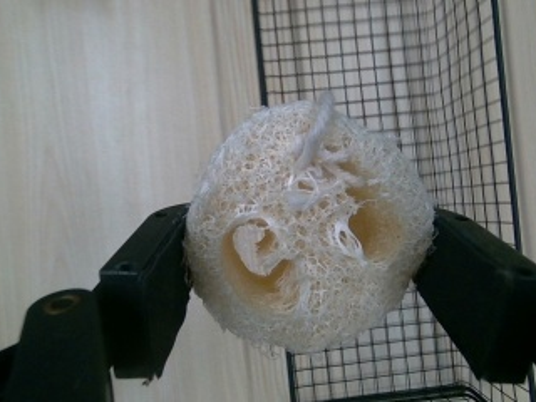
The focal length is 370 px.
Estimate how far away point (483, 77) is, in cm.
29.7
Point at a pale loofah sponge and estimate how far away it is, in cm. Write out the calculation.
Pixel: (310, 218)
Edges: (248, 337), (361, 127)
Apparent size = sqrt((361 - 248)^2 + (337 - 127)^2) = 238 px
Actual size: about 4.9 cm
Depth = focal length * actual size / apparent size = 370 * 4.9 / 238 = 7.6 cm
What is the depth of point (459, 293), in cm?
7.5
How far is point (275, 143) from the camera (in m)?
0.07
